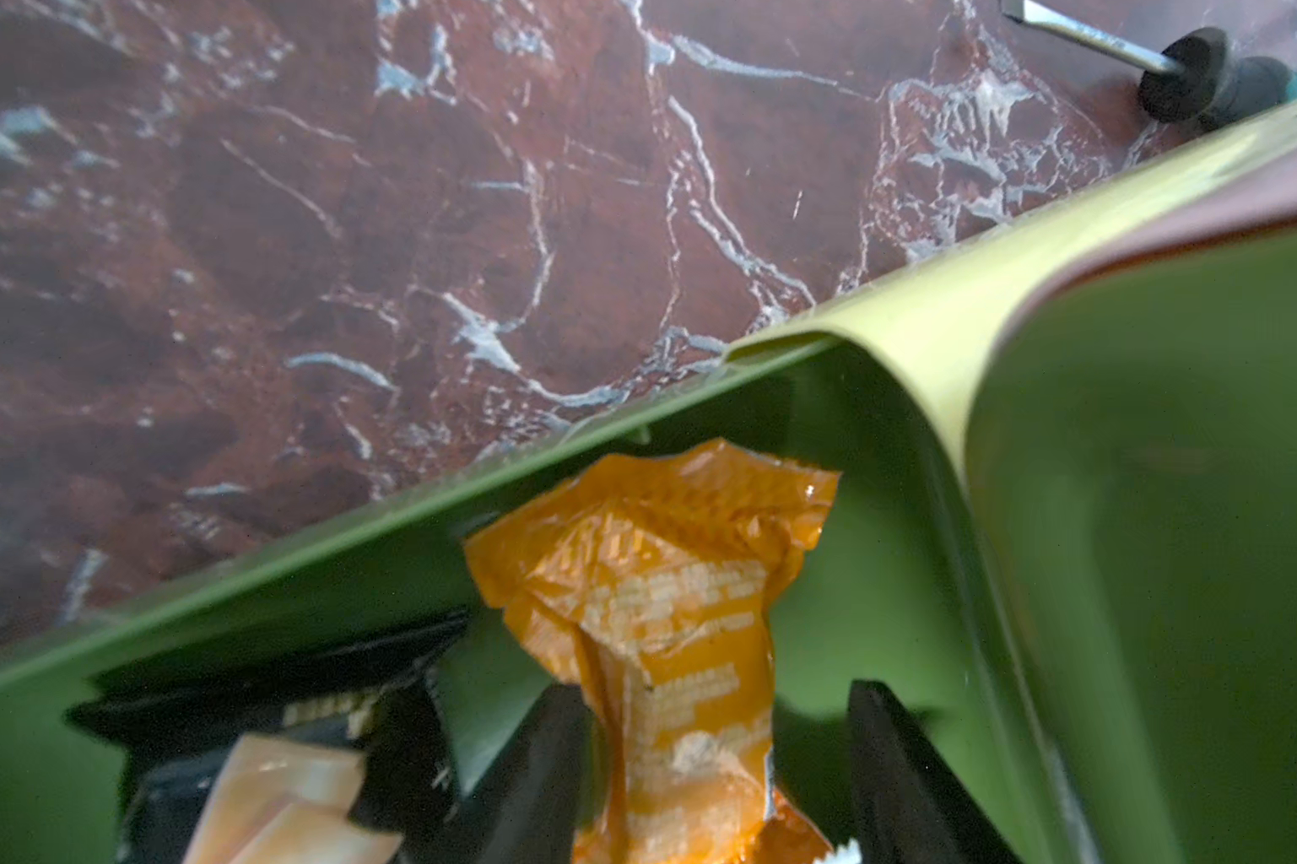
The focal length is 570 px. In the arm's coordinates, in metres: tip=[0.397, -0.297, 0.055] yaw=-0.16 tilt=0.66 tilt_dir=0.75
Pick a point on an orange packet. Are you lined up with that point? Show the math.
Orange packet: pixel (634, 575)
Going straight down, the gripper lands at: (704, 695)
Offset right in the picture ≈ -0.011 m
Offset up in the picture ≈ 0.020 m
Picture right, in the arm's axes = (cos(yaw), sin(yaw)) = (cos(-0.16), sin(-0.16)) = (0.987, -0.159)
Picture up, in the arm's axes = (-sin(yaw), cos(yaw)) = (0.159, 0.987)
Move = offset right × picture right + offset up × picture up = -0.011 × (0.987, -0.159) + 0.020 × (0.159, 0.987) = (-0.008, 0.021) m
New position = tip + move = (0.397, -0.297) + (-0.008, 0.021) = (0.389, -0.276) m
Distance to move = √((-0.008)² + 0.021²) = 0.022 m
Lined up (within 0.02 m)? 0.022 ≥ 0.02, so no
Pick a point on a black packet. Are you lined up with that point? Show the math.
Black packet: pixel (353, 694)
Going straight down, the gripper lands at: (704, 695)
Offset right in the picture ≈ -0.054 m
Offset up in the picture ≈ 0.006 m
Picture right, in the arm's axes = (cos(yaw), sin(yaw)) = (cos(-0.16), sin(-0.16)) = (0.987, -0.159)
Picture up, in the arm's axes = (-sin(yaw), cos(yaw)) = (0.159, 0.987)
Move = offset right × picture right + offset up × picture up = -0.054 × (0.987, -0.159) + 0.006 × (0.159, 0.987) = (-0.052, 0.015) m
New position = tip + move = (0.397, -0.297) + (-0.052, 0.015) = (0.345, -0.282) m
Distance to move = √((-0.052)² + 0.015²) = 0.054 m
Lined up (within 0.02 m)? 0.054 ≥ 0.02, so no
